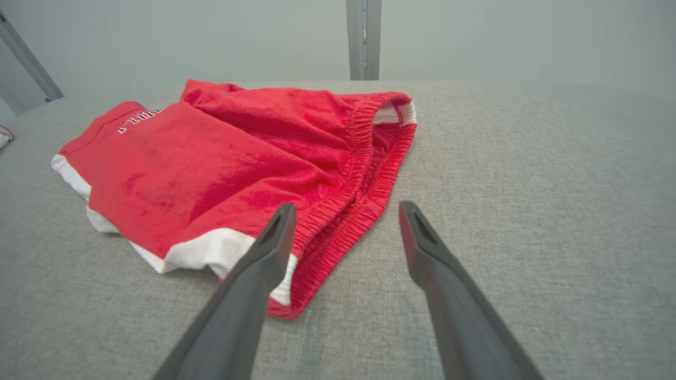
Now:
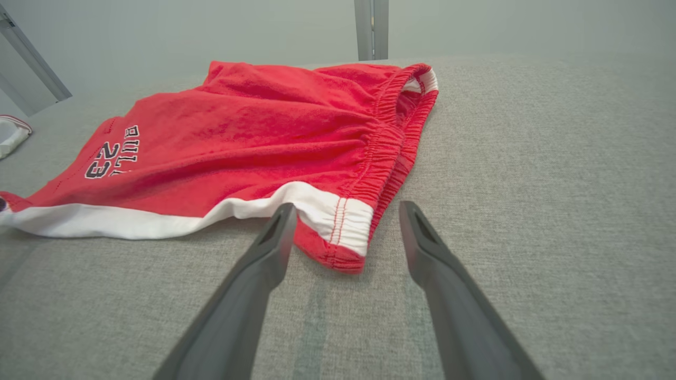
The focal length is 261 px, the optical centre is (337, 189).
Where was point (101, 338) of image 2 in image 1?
[58, 367]
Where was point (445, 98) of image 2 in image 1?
[419, 130]
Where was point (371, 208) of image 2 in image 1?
moved
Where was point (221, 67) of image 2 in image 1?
[196, 87]
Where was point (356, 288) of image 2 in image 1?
[306, 333]
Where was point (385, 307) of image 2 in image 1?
[331, 355]
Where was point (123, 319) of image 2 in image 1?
[80, 349]
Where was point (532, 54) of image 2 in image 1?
[512, 85]
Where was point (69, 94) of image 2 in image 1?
[61, 94]
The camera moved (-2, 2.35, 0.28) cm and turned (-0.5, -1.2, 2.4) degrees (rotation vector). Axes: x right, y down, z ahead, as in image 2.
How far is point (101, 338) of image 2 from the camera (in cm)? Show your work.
Same point in image 1: (58, 367)
Lens distortion: too large to triangulate
Depth by eye ≈ 13.6 cm
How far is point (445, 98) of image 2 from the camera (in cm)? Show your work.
Same point in image 1: (419, 130)
Lens distortion: small
With the camera's turn undone = (419, 130) rotated by (0.5, 1.2, -2.4) degrees = (423, 124)
Disparity in y = 124 - 98 = 26 px
Pixels from centre = 124 - 189 = -65 px
Depth = (focal length · move down - pixels from centre · move ahead) / disparity = (261 · 2.35 - (-65) · 0.28) / 26 = (613.35 - (-18.2)) / 26 = 631.55 / 26 = 24.3 cm
